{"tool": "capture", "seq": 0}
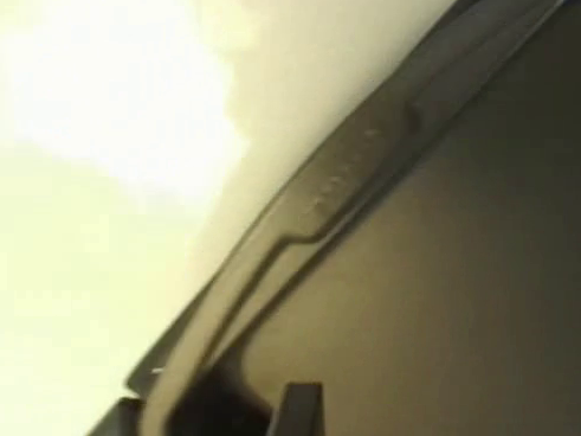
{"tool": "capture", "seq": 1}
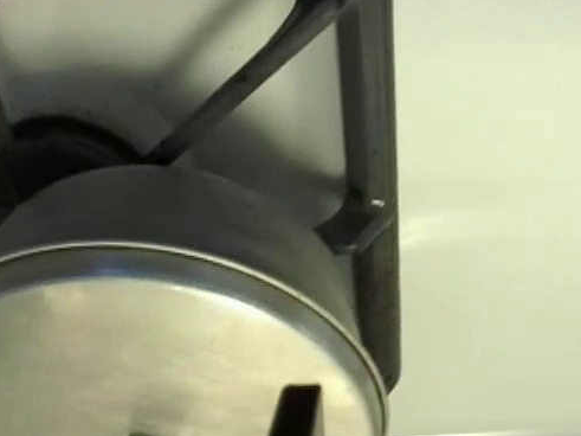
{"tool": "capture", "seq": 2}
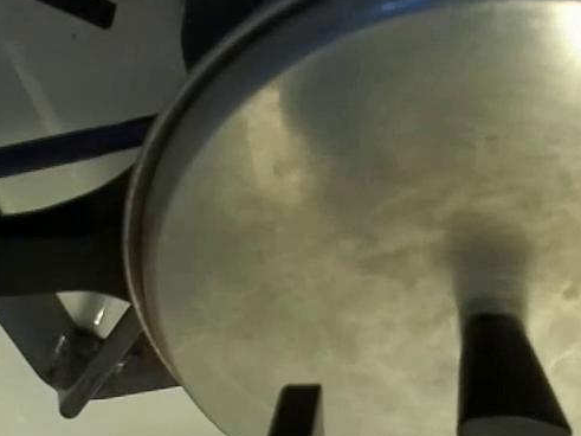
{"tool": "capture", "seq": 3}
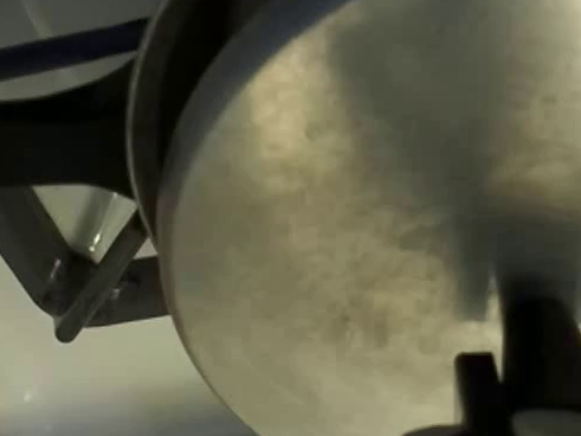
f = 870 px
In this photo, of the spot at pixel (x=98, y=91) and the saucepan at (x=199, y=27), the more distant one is the spot at pixel (x=98, y=91).
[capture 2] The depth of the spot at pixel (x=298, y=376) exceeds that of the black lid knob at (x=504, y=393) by 4.0 cm.
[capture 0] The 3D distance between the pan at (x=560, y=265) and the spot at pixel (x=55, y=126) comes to 19.0 cm.
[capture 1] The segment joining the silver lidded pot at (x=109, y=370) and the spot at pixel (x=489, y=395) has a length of 21.9 cm.
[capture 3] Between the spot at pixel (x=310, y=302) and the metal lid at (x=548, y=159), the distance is 5.6 cm.
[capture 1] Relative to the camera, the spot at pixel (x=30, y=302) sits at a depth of 26.1 cm.
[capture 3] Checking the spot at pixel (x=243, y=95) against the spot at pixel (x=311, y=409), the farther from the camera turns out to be the spot at pixel (x=311, y=409).
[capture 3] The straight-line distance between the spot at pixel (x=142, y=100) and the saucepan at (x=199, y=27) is 2.0 cm.
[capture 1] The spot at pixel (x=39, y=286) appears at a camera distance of 25.8 cm.
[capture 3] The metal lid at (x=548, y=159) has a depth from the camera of 15.0 cm.
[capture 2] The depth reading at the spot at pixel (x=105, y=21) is 23.3 cm.
